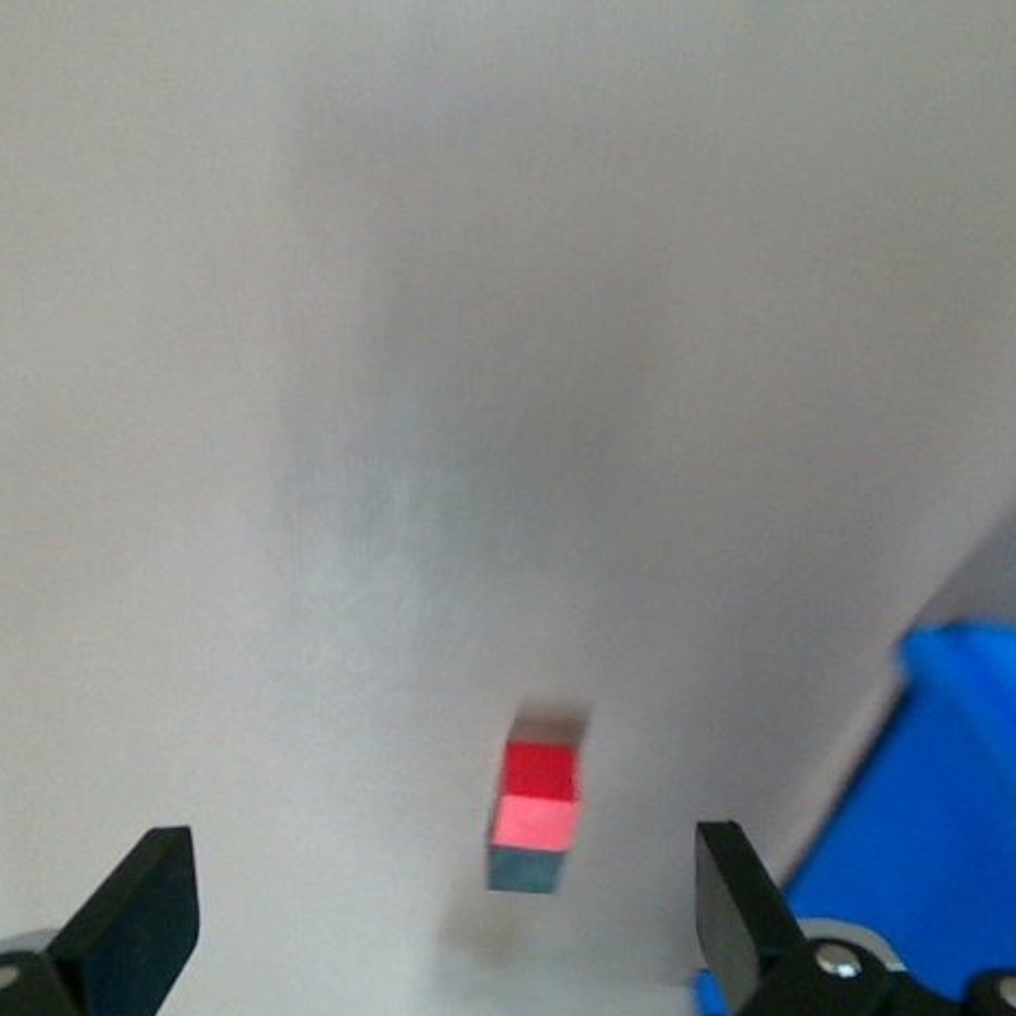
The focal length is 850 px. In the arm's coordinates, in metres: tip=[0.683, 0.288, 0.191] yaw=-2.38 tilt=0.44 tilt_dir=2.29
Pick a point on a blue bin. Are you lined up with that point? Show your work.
Blue bin: at (1014, 826)
Spot straight below the gripper: (478, 416)
Error right in the image ≈ 0.206 m
Error up in the image ≈ -0.132 m
Image right, in the arm's axes = (cos(yaw), sin(yaw)) = (cos(-2.38), sin(-2.38)) = (-0.724, -0.690)
Image up, in the arm's axes = (-sin(yaw), cos(yaw)) = (0.690, -0.724)
Move = error right × image right + error up × image up = 0.206 × (-0.724, -0.690) + (-0.132) × (0.690, -0.724) = (-0.240, -0.047) m
Target = tip + move = (0.683, 0.288) + (-0.240, -0.047) = (0.443, 0.241) m
Distance to move = √((-0.240)² + (-0.047)²) = 0.245 m
Lined up (within 0.02 m)? 0.245 ≥ 0.02, so no
